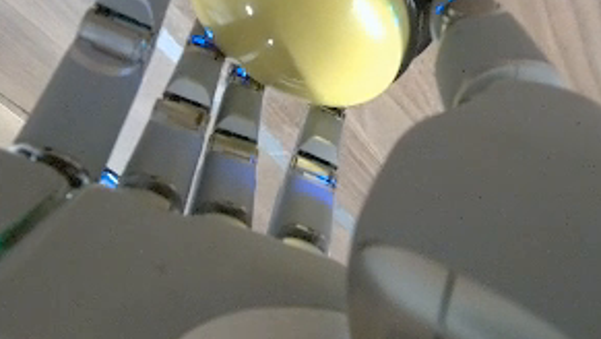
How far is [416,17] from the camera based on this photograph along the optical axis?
12.1cm

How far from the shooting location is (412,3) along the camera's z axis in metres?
0.117

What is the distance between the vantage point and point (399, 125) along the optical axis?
0.237m

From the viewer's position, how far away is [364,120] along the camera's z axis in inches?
9.66

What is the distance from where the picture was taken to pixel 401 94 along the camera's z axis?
0.702 feet

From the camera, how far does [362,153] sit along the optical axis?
27.6cm

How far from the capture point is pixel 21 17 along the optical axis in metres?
0.281

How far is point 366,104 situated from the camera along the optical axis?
0.231 metres
